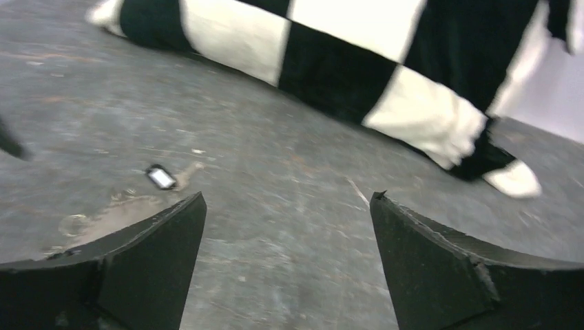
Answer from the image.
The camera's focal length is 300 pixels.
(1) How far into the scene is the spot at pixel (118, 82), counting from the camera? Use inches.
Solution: ~18.3 in
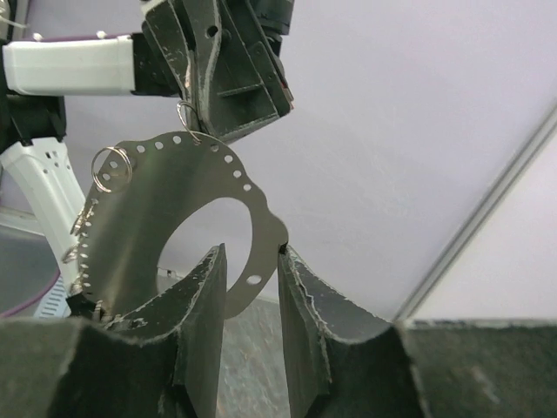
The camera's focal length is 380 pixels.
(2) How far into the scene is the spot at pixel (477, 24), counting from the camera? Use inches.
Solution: ~28.6 in
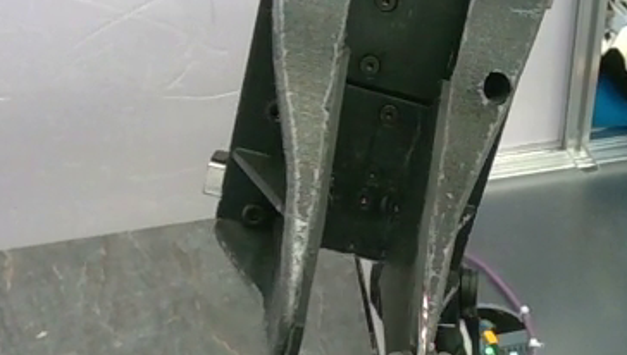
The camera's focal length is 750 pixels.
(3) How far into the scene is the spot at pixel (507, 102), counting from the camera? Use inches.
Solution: ~7.5 in
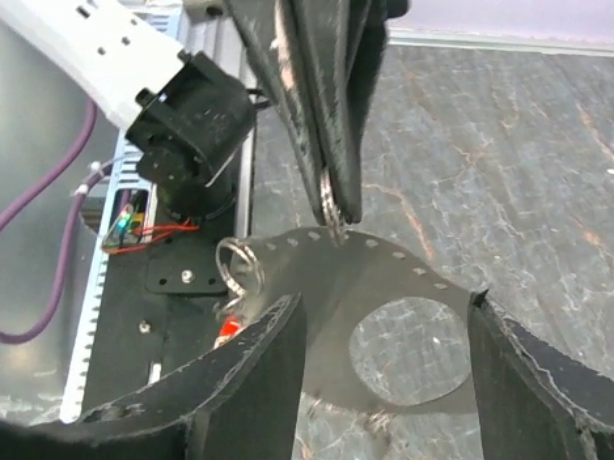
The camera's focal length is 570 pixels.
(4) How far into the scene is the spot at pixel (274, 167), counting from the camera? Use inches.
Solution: ~22.4 in
